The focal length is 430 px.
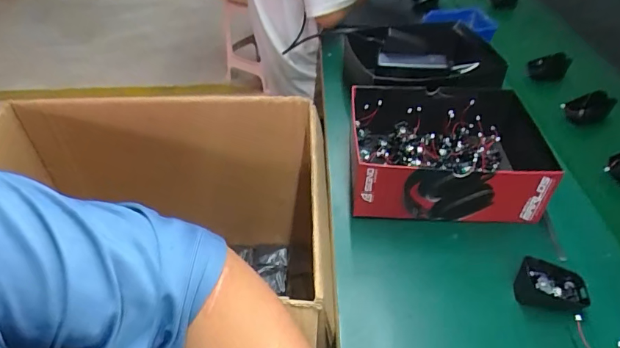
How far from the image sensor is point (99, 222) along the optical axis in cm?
29.5

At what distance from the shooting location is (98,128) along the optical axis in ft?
2.319

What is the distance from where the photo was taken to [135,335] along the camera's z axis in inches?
12.12

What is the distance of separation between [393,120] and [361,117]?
4.9 centimetres

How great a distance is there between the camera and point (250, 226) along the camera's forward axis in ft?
2.644

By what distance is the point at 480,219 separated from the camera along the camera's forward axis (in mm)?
545

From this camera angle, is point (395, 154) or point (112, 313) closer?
point (112, 313)

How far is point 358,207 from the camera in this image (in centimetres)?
55.1

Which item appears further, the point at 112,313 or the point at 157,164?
the point at 157,164

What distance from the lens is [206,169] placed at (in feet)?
2.453

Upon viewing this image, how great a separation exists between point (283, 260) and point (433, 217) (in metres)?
0.389

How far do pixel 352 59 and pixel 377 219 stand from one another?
0.268 metres

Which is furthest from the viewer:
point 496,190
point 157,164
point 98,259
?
point 157,164

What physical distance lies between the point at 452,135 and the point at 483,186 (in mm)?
152

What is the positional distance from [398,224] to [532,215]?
0.534ft

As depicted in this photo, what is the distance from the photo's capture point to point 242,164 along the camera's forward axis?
738mm

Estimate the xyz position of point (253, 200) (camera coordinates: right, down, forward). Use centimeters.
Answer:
(-10.1, 4.8, 77.4)

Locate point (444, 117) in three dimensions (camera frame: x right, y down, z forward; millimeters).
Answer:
(195, -82, 628)

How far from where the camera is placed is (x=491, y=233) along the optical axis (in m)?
0.539

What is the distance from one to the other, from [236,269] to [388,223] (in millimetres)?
258

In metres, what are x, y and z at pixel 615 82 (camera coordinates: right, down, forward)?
(0.496, -0.148, 0.699)

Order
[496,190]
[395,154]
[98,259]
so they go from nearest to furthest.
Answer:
[98,259], [496,190], [395,154]

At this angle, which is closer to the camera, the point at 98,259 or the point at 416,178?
the point at 98,259
